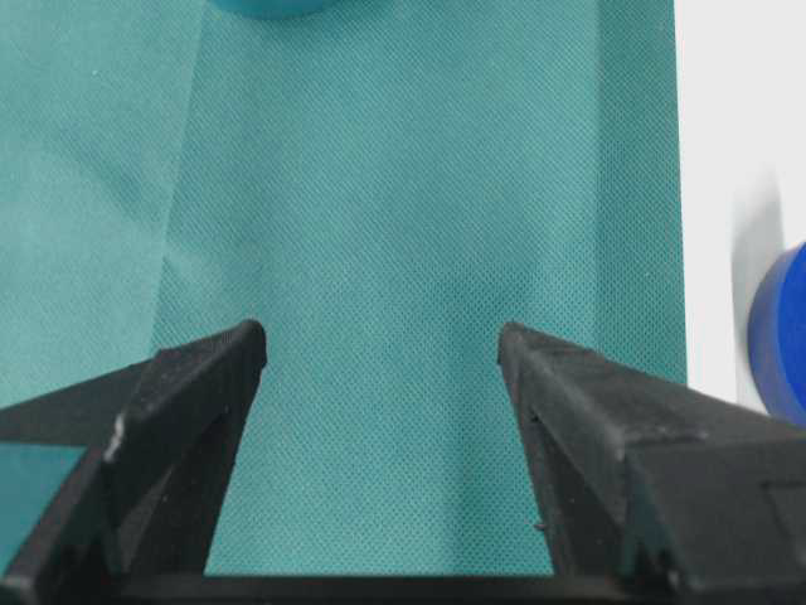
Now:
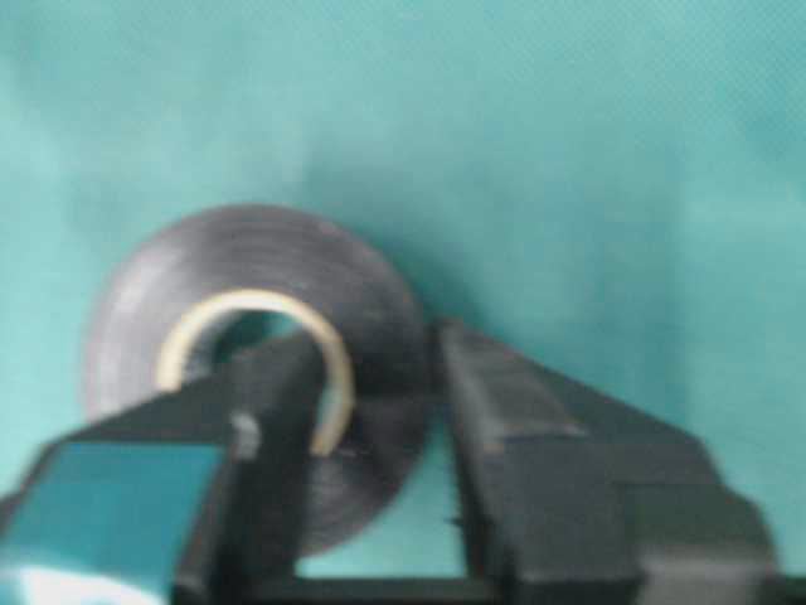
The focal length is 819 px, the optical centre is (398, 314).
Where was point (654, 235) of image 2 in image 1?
[48, 262]
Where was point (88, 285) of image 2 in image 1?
out of view
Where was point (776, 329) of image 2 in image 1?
[125, 325]
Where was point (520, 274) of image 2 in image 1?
out of view
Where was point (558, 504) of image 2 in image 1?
on the gripper
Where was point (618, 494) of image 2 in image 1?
on the gripper
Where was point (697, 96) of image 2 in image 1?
[85, 175]
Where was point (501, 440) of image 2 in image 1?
on the gripper
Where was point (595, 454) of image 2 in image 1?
on the gripper
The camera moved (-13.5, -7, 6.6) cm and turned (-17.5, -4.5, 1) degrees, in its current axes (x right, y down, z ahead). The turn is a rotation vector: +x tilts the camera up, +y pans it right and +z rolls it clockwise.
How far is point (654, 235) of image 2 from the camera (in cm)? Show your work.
Match in image 1: (48, 262)
Lens distortion: small
Without the rotation = (48, 262) rotated by (17.5, 4.5, -1) degrees = (98, 9)
Shift in x = 98 - 654 = -556 px
Pixels from centre = 98 - 398 = -300 px
Depth = (focal length × move right - pixels from centre × move ahead) / shift = (819 × (-13.5) - (-300) × 6.6) / (-556) = (-11056.5 - (-1980)) / (-556) = -9076.5 / (-556) = 16.3 cm
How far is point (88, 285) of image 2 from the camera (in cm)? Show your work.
Match in image 1: out of view, so can't triangulate
Depth by eye ≈ 17.5 cm
